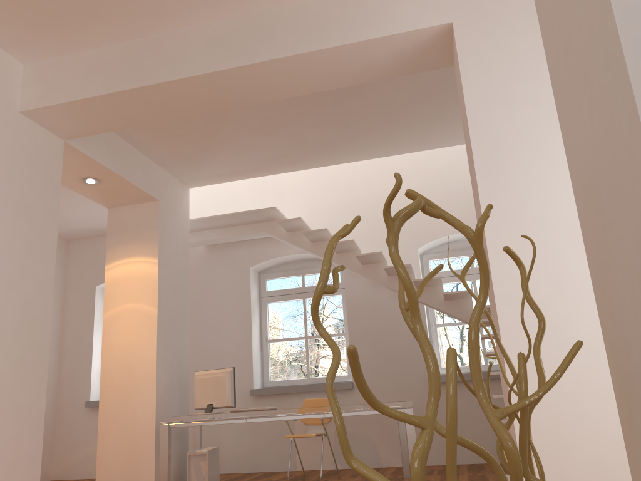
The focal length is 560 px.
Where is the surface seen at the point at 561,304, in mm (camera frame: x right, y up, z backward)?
(1242, -328, -2864)

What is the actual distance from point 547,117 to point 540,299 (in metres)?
1.04

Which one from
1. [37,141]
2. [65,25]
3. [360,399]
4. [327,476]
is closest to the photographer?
[65,25]

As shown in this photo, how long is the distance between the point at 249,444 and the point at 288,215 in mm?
3041

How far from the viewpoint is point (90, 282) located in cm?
820

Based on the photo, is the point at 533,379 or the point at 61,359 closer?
the point at 533,379

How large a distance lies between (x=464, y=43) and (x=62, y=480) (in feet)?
24.3

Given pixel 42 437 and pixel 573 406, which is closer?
pixel 573 406

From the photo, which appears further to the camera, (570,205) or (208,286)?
(208,286)

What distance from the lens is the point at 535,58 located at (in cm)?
324

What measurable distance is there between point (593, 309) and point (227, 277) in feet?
18.2

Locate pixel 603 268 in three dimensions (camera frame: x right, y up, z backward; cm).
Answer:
(42, -4, -82)

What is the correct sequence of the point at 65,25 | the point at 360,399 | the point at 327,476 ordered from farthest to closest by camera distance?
the point at 360,399
the point at 327,476
the point at 65,25

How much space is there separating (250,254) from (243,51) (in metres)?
4.23

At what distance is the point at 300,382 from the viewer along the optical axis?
24.3 ft

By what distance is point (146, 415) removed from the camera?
542cm

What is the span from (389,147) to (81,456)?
580 cm

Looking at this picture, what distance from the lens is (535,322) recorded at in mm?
2872

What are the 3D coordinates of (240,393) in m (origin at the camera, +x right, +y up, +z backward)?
(-1.04, -1.99, -7.22)

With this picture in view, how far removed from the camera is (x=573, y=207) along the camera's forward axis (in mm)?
2973

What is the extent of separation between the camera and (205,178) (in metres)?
6.53

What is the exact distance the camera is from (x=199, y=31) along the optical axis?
390cm

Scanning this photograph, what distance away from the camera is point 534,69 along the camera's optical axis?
127 inches
